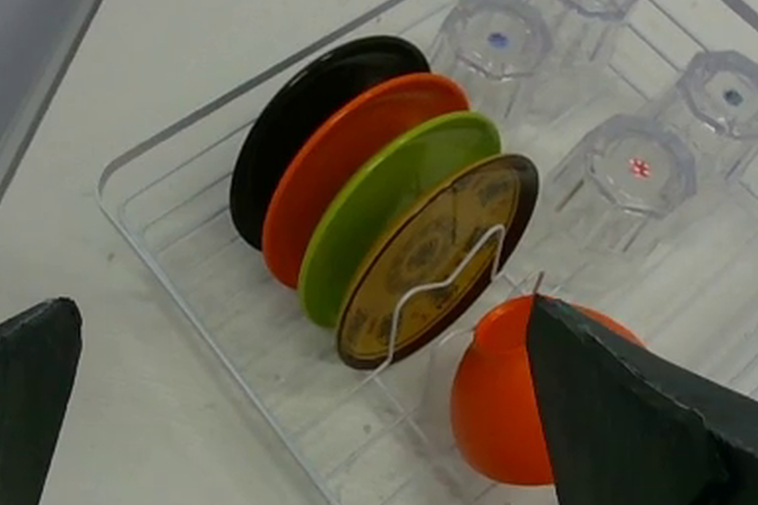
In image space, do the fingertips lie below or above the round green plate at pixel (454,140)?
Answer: Below.
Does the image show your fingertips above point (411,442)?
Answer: Yes.
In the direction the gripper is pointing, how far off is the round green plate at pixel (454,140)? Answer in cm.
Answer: 22.5 centimetres.
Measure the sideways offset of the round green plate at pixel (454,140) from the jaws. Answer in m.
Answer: Right 0.072 metres.
